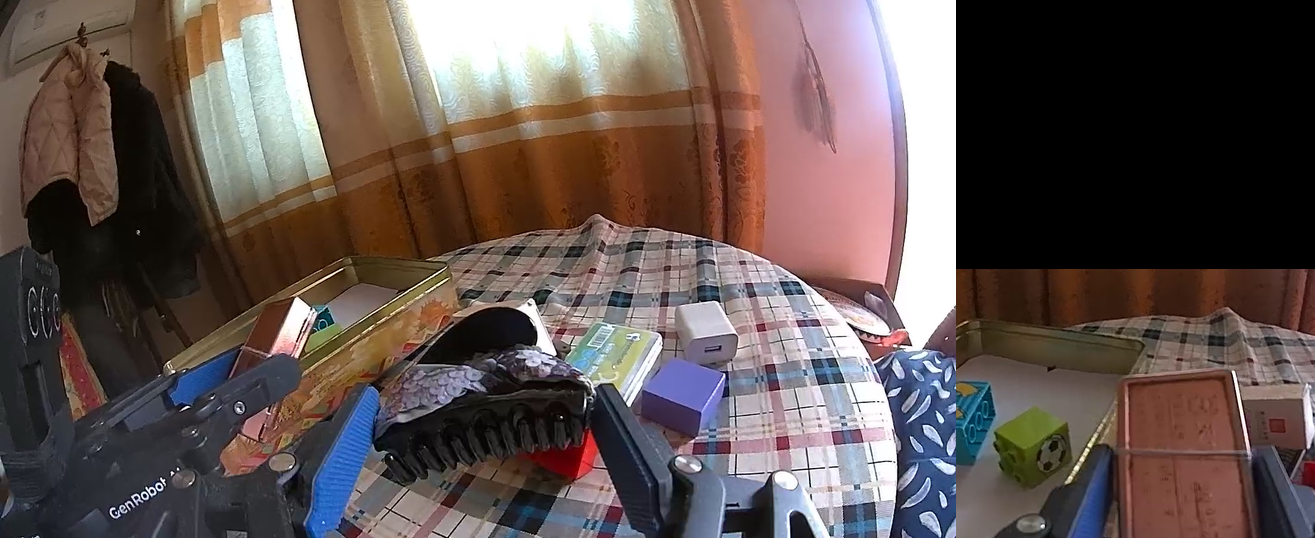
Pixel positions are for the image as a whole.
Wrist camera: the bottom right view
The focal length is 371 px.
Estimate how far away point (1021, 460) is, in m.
0.20
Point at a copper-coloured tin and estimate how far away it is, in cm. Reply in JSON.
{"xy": [1187, 480], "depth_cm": 10.7}
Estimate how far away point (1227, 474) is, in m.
0.11
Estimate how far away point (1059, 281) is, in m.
0.71
